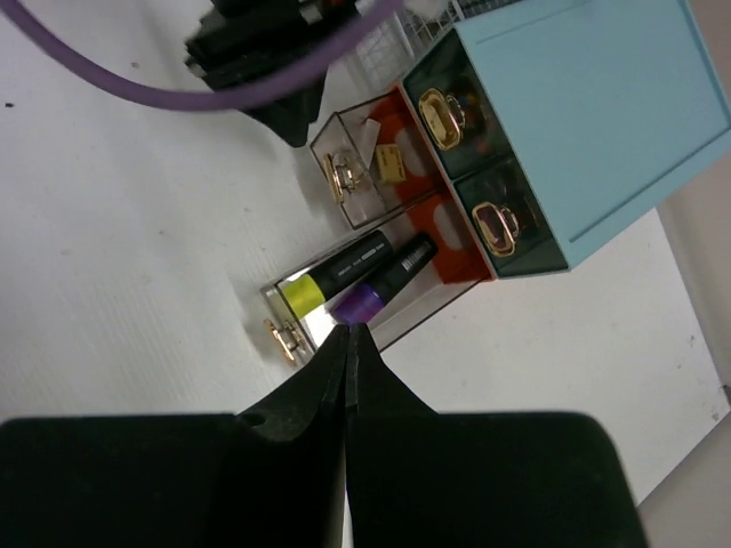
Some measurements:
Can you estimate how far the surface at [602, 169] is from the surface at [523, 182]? about 2.6 inches
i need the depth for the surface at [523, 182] about 10.8 inches
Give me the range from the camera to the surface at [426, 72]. about 11.6 inches
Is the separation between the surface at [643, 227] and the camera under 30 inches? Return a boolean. true
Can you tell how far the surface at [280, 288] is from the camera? about 13.6 inches
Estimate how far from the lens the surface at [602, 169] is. about 11.7 inches
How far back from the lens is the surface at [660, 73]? about 13.1 inches
